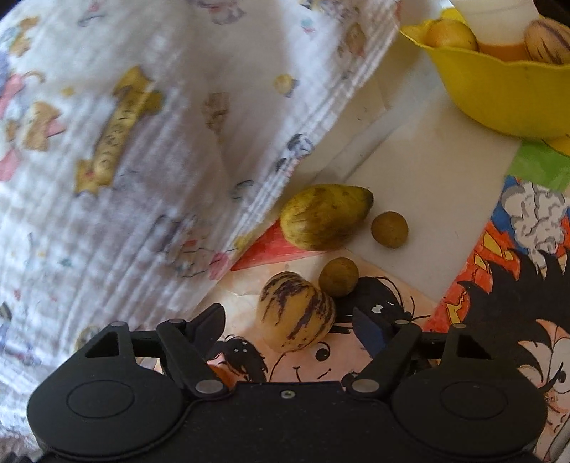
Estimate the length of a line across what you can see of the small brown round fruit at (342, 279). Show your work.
Real size ≈ 2.6 cm
Opposite edges: (323, 268), (355, 286)
Size in the image = √((355 - 323)² + (286 - 268)²) = 37 px
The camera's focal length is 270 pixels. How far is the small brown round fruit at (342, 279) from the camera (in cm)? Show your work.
Distance = focal length · real size / size in the image = 270 · 2.6 / 37 = 19.0 cm
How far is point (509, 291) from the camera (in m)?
0.121
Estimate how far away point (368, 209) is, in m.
0.198
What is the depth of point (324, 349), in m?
0.174
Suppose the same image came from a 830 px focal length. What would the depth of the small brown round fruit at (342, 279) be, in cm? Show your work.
Distance = focal length · real size / size in the image = 830 · 2.6 / 37 = 58.3 cm
